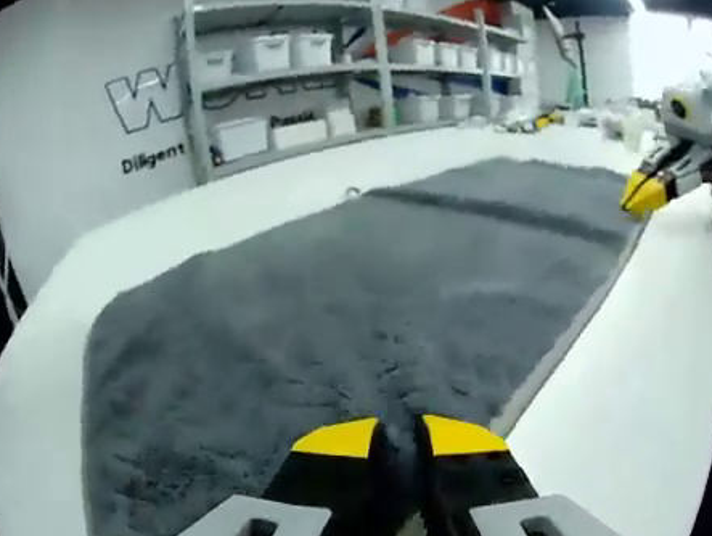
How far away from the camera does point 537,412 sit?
0.12 metres

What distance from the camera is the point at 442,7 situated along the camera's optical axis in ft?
11.05

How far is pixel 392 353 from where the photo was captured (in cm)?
16.1

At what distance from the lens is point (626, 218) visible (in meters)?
0.26

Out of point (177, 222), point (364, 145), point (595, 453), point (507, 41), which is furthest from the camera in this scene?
point (507, 41)

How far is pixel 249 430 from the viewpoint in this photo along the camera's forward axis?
0.418 ft

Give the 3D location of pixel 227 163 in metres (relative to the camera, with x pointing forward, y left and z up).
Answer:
(2.180, 0.907, 0.717)

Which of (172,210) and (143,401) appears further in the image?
(172,210)

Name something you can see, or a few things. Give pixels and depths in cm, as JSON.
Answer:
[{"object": "white table", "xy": [643, 382], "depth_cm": 11.0}]

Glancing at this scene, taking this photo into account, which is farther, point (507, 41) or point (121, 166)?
point (507, 41)

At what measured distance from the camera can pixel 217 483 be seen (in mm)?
104

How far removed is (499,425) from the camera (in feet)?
0.37

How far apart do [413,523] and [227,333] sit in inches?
6.03

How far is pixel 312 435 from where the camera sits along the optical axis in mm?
97

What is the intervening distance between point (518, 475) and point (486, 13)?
5.66 metres

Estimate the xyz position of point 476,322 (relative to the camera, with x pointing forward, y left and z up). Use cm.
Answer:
(17.2, -6.4, -2.9)

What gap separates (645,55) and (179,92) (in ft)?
20.62

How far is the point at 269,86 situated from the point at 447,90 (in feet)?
7.57
